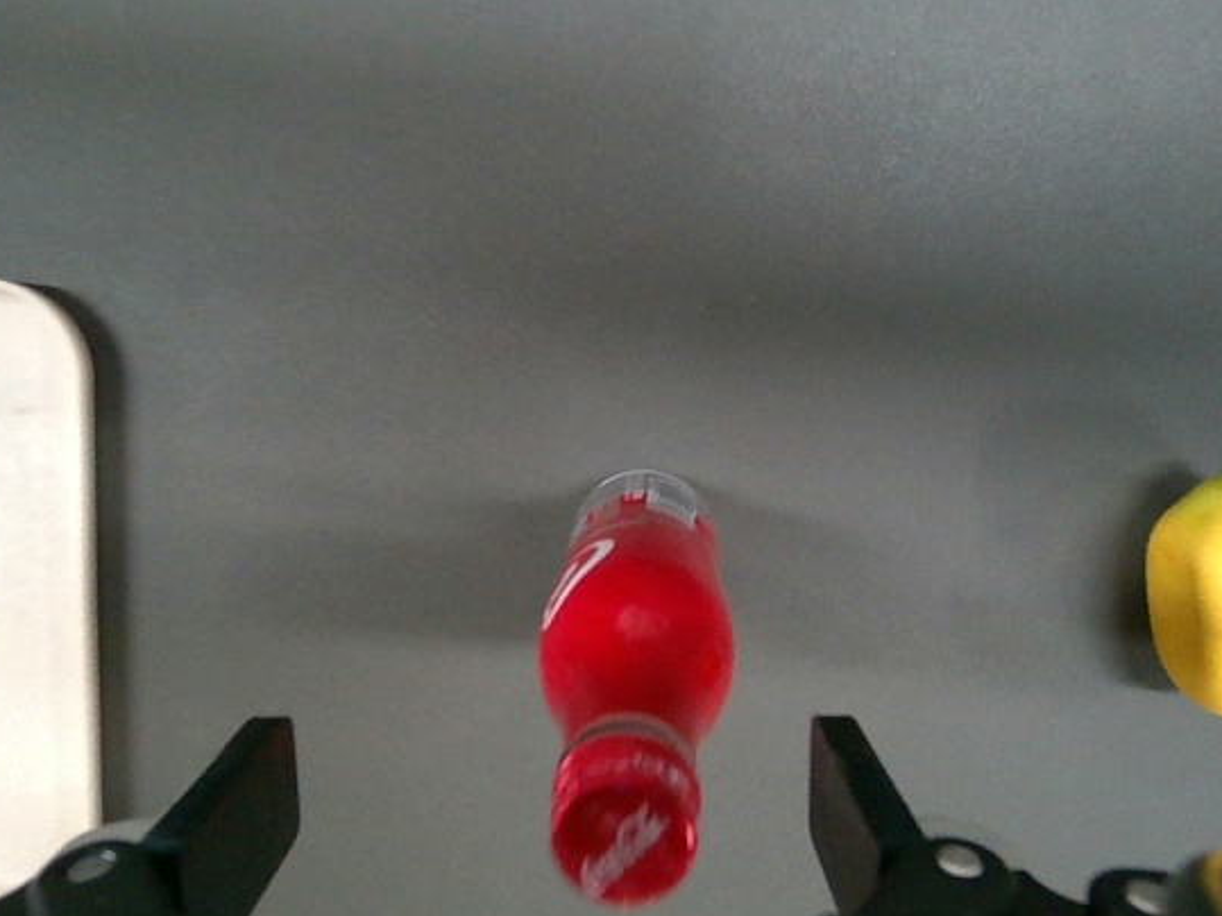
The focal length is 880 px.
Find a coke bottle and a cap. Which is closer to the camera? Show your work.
Coke bottle: at (635, 624), depth ≈ 20.3 cm
Cap: at (624, 794), depth ≈ 15.2 cm
Comparison: 15.2 < 20.3
Closer: cap
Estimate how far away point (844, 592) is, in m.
0.331
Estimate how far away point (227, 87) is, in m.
0.309
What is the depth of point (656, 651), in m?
0.198
